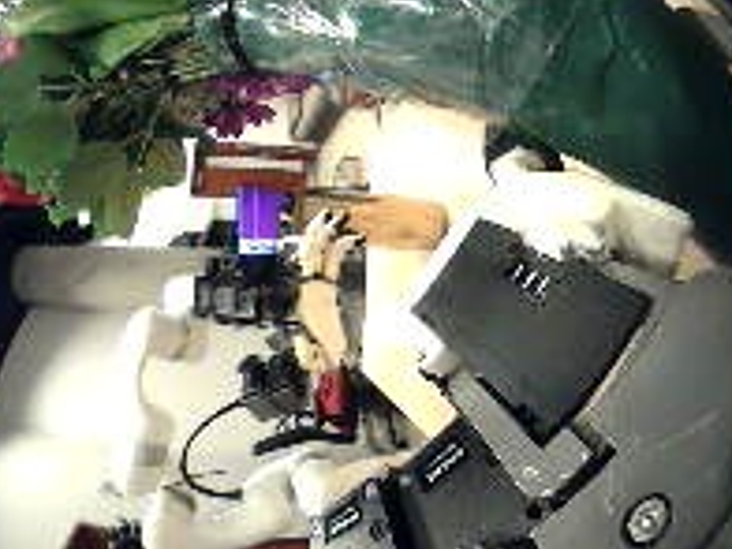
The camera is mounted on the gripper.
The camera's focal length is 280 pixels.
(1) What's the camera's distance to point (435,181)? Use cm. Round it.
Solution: ~63 cm.
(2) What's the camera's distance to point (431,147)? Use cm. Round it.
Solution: ~64 cm.
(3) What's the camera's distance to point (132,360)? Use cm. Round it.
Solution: ~34 cm.
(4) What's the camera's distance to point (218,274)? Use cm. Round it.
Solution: ~37 cm.
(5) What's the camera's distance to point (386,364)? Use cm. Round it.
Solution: ~79 cm.
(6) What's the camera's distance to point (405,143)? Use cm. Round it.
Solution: ~76 cm.
